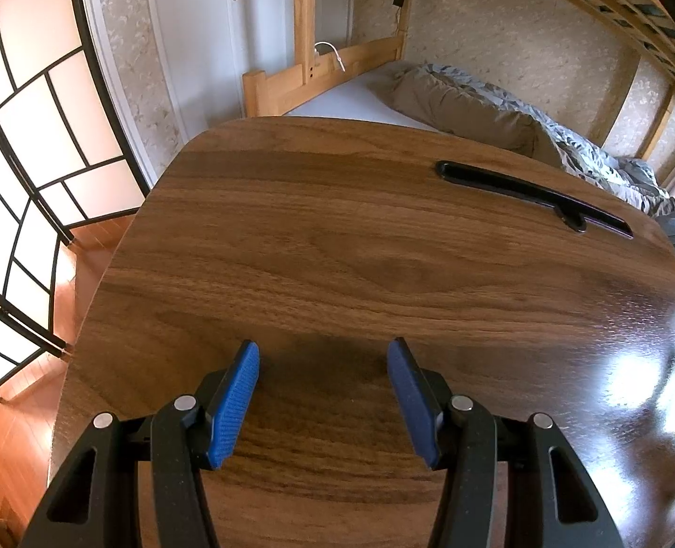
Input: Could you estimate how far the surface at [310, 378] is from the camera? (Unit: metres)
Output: 0.111 m
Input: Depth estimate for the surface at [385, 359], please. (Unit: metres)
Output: 0.117 m
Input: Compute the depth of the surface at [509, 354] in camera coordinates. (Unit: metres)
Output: 0.119 m
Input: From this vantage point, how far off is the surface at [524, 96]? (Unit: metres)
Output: 1.366 m
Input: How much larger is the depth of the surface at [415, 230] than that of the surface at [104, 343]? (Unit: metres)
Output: 0.048 m
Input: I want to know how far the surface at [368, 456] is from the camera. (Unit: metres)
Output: 0.094 m
